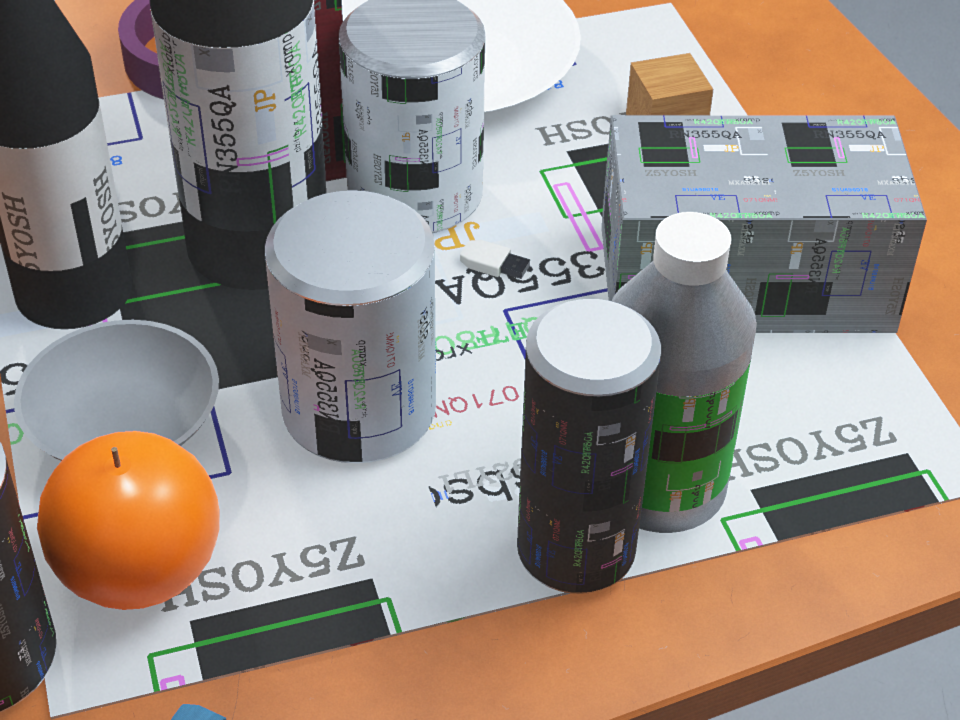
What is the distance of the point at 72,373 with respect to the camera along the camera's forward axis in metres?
0.812

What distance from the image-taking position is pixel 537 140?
96.0 centimetres

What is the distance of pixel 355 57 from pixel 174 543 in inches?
10.79

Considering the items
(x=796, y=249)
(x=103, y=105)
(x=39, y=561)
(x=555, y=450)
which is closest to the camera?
(x=555, y=450)

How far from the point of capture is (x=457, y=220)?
0.900 m

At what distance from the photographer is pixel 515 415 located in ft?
2.657

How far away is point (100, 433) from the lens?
79.3 centimetres

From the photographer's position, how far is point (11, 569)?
25.37 inches

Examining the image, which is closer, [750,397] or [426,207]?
[750,397]

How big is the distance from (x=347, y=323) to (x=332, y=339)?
12 millimetres

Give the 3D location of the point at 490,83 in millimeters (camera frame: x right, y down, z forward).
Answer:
(6, -163, 991)

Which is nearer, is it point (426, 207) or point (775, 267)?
point (775, 267)

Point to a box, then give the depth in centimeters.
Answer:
(780, 207), 80.3 centimeters

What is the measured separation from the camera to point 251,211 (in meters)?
0.832

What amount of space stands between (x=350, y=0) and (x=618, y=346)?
44.4 centimetres

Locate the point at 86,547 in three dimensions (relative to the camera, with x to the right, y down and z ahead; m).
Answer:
(-0.159, 0.076, 0.681)

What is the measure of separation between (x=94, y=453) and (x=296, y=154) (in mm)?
199

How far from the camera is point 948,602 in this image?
0.740 meters
